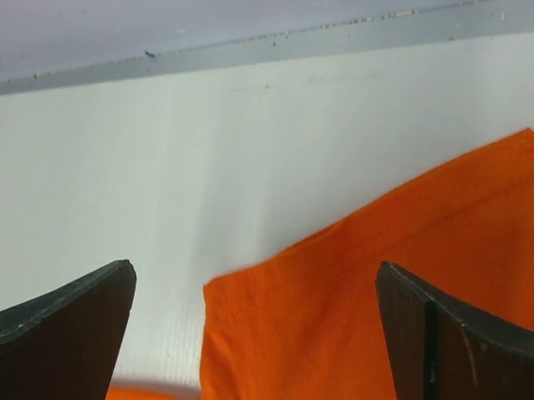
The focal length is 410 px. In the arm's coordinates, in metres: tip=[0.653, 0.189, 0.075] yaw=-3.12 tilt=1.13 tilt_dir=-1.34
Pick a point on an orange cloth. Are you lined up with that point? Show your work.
Orange cloth: pixel (482, 226)
Where the gripper would land if it went straight down: (297, 280)
Error right in the image ≈ 0.080 m
Error up in the image ≈ 0.018 m
Image right, in the arm's axes = (cos(yaw), sin(yaw)) = (cos(-3.12), sin(-3.12)) = (-1.000, -0.022)
Image up, in the arm's axes = (-sin(yaw), cos(yaw)) = (0.022, -1.000)
Move = error right * image right + error up * image up = 0.080 * (-1.000, -0.022) + 0.018 * (0.022, -1.000) = (-0.080, -0.020) m
Goal = tip + move = (0.653, 0.189) + (-0.080, -0.020) = (0.573, 0.169) m
Length of the move = sqrt((-0.080)^2 + (-0.020)^2) = 0.082 m
Lined up (within 0.02 m)? 0.082 >= 0.02, so no
